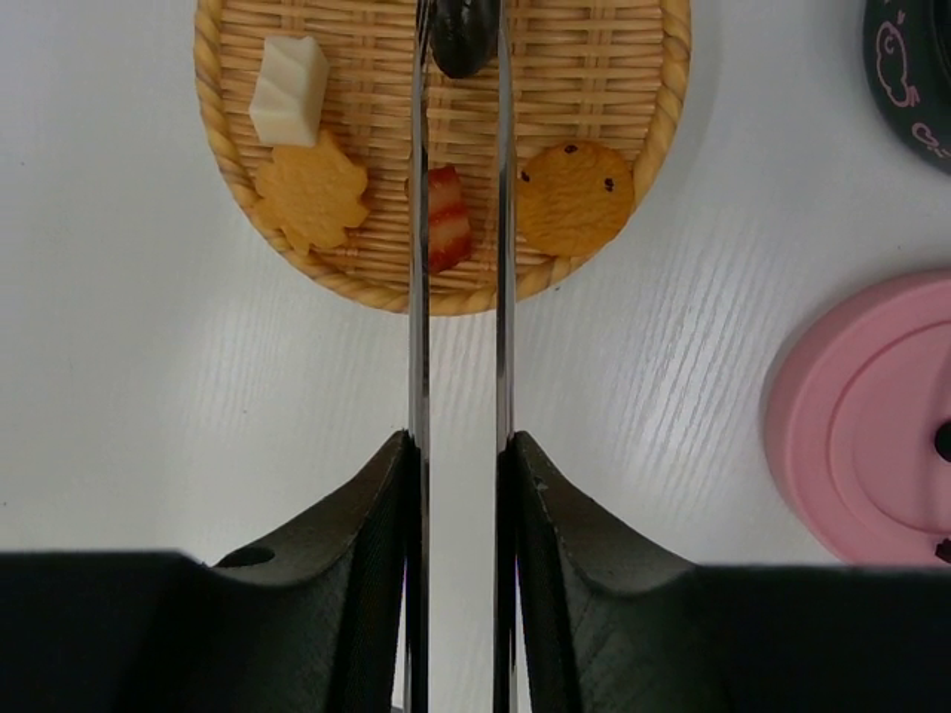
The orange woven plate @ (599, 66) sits 144 mm from the gripper's fingertips.
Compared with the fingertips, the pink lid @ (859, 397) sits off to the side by 144 mm right.
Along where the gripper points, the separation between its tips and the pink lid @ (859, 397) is 44 mm.
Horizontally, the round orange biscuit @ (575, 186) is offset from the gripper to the right.
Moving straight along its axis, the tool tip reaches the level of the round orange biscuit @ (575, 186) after 96 mm.
